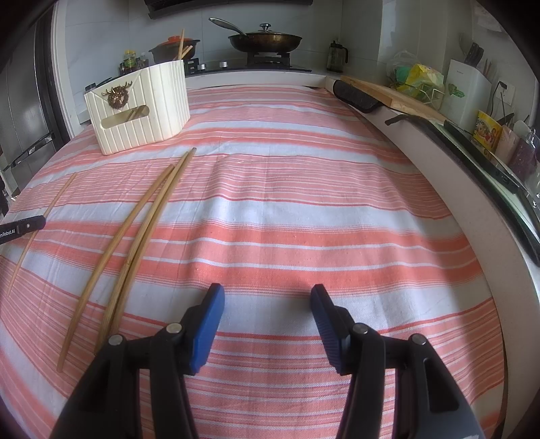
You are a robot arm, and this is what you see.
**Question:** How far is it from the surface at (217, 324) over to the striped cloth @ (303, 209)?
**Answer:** 11.3 cm

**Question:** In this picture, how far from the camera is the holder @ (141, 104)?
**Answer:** 21.8 cm

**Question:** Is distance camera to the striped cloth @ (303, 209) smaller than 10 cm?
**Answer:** no

